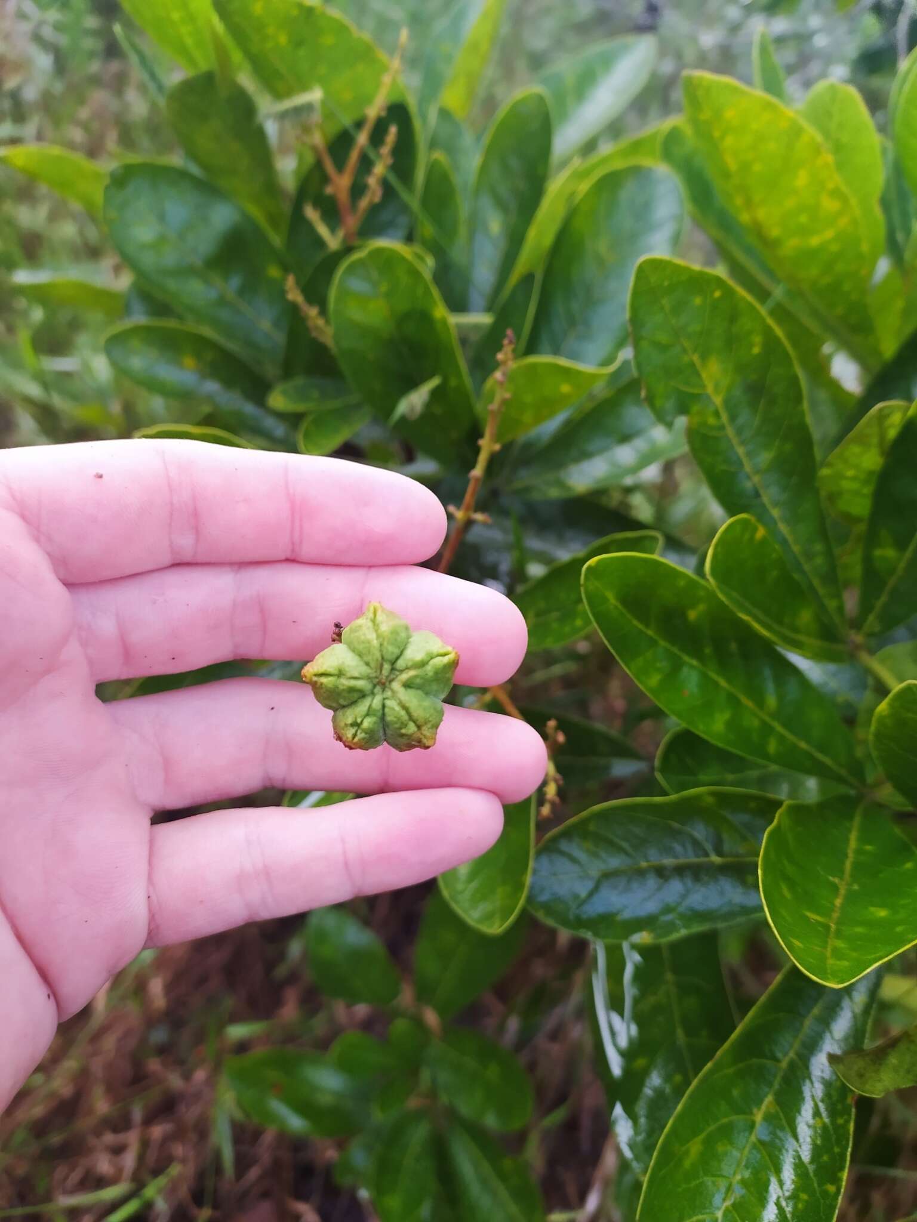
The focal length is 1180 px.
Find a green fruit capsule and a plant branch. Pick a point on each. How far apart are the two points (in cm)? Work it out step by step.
Green fruit capsule: at (383, 682), depth ≈ 23.7 cm
Plant branch: at (483, 452), depth ≈ 24.4 cm
Difference in the image plane ≈ 5.1 cm
Depth difference = 24.4 - 23.7 = 0.7 cm
Distance = sqrt(difference in the image plane^2 + depth difference^2) = sqrt(5.1^2 + 0.7^2) = 5.1 cm
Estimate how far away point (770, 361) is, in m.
0.24
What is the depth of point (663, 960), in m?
0.27
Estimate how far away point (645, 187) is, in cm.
26.2
